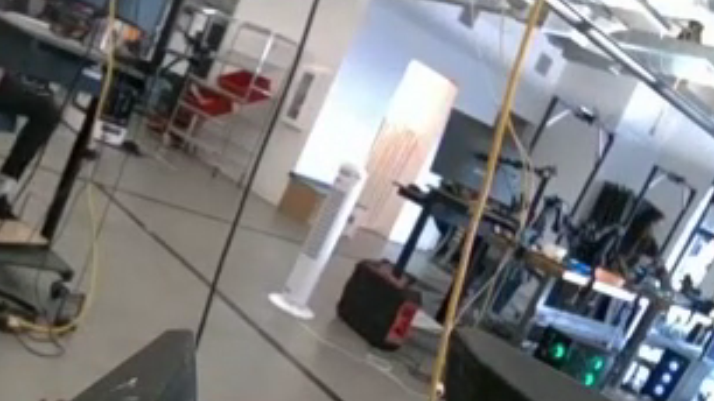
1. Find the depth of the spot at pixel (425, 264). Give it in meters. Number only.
4.89
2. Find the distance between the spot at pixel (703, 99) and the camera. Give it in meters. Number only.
5.60
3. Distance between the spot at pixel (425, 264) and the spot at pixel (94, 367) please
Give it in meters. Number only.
2.72
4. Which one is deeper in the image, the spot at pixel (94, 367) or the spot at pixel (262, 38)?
spot at pixel (262, 38)
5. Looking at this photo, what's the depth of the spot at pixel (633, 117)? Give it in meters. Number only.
5.59
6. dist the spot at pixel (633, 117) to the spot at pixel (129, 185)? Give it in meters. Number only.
3.50
